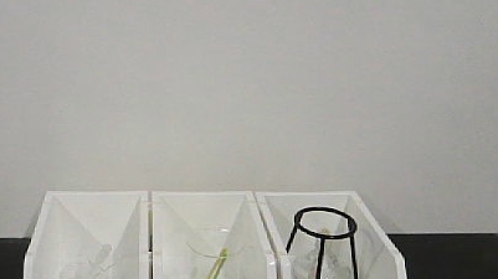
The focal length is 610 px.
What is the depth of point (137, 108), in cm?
93.4
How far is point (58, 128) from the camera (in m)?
0.943
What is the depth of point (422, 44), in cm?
90.9
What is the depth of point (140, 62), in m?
0.906
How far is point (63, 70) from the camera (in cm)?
90.4
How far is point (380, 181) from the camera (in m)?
0.996
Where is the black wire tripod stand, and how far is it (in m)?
(298, 228), 0.925 m
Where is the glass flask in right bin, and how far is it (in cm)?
(332, 268), 84.8 cm
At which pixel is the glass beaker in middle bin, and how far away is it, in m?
(209, 256), 0.938 m
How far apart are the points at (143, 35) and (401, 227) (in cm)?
54.1
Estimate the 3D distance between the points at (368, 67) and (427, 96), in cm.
11.1
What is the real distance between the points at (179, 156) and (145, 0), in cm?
24.5
